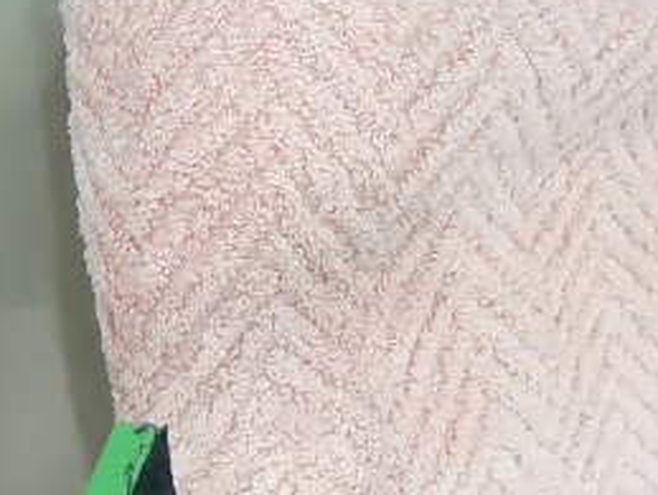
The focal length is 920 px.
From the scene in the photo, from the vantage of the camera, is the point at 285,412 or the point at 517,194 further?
the point at 517,194

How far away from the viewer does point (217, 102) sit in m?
0.20

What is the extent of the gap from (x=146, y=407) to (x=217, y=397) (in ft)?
0.05

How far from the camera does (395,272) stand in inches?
8.72

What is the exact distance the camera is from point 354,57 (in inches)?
8.05

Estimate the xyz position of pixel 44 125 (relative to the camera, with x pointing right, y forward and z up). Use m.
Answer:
(-0.070, 0.217, 0.029)

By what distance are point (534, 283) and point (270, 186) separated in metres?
0.08

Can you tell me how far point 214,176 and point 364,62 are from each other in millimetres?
43

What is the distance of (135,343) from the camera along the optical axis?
0.20m

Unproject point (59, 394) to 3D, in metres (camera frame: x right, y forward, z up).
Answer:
(-0.067, 0.221, -0.037)

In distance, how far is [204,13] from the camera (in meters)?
0.20

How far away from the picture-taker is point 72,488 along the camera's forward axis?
223 millimetres

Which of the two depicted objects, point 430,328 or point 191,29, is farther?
point 430,328

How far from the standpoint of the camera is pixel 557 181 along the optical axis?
0.24m

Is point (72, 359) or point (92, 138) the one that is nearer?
point (92, 138)

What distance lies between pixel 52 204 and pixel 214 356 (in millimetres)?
56

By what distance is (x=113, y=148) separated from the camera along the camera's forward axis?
19.4cm

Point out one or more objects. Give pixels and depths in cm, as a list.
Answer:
- towel (425, 326): 21.9 cm
